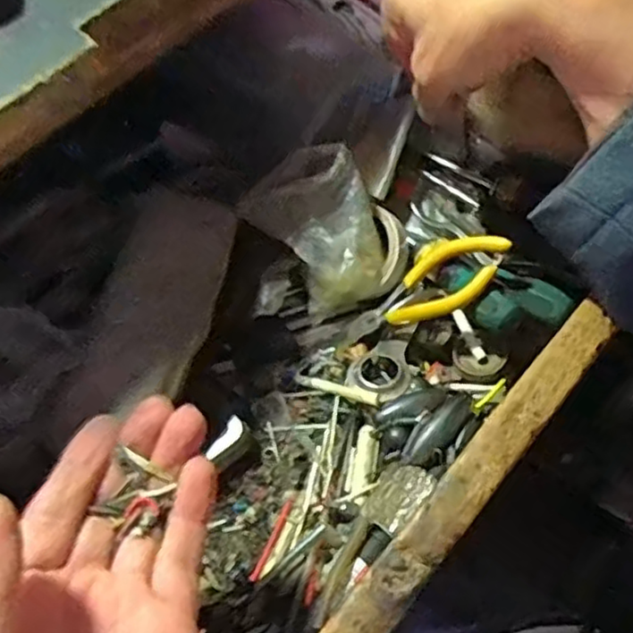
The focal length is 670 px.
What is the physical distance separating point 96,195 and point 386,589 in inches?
10.48

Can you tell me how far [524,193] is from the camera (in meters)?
0.395

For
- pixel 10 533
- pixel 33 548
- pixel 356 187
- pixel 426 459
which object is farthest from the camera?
pixel 356 187

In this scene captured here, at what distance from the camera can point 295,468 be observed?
0.383 metres

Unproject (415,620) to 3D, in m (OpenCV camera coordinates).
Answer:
(0.073, 0.225, 0.495)

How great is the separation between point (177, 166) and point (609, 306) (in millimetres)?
254

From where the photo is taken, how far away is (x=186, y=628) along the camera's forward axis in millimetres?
240

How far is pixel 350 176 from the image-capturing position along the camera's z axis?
395 mm

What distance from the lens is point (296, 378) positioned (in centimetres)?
40.7

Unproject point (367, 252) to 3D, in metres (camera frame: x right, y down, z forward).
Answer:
(0.031, -0.039, 0.408)

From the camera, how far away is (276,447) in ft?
1.270

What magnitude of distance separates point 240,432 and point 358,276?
11.4cm

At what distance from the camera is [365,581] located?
0.256 meters

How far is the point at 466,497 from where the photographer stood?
26.8 cm

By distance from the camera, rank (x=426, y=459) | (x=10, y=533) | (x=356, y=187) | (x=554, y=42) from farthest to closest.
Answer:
(x=356, y=187) > (x=426, y=459) > (x=554, y=42) > (x=10, y=533)

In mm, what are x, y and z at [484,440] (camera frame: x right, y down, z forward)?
(69, 51, 278)

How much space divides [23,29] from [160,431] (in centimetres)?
17.6

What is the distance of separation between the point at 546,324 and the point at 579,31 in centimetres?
17.1

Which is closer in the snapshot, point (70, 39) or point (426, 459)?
point (70, 39)

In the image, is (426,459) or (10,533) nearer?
(10,533)

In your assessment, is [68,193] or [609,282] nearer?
[609,282]

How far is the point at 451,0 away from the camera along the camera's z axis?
290mm

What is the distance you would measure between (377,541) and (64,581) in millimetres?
160
